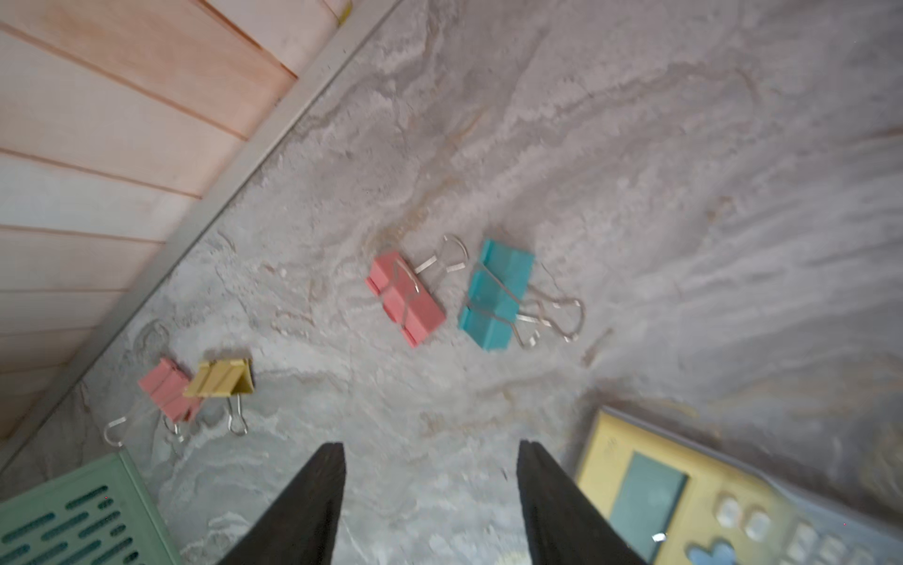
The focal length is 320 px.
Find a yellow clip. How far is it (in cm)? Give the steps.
Pixel: (224, 377)
Edges: (217, 361), (218, 397)
Size in pixels = sqrt((218 - 217)^2 + (397 - 361)^2) = 36 px
Actual size ≈ 2.8 cm
Depth = focal length * actual size / size in pixels = 320 * 2.8 / 36 = 24.9 cm
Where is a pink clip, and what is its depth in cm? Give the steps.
Pixel: (409, 304)
Edges: (375, 259), (429, 333)
Size in pixels = sqrt((429 - 375)^2 + (333 - 259)^2) = 92 px
Actual size ≈ 5.0 cm
Depth = focal length * actual size / size in pixels = 320 * 5.0 / 92 = 17.4 cm
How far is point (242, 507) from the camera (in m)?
0.253
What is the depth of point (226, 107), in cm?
23.2
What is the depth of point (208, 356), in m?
0.260
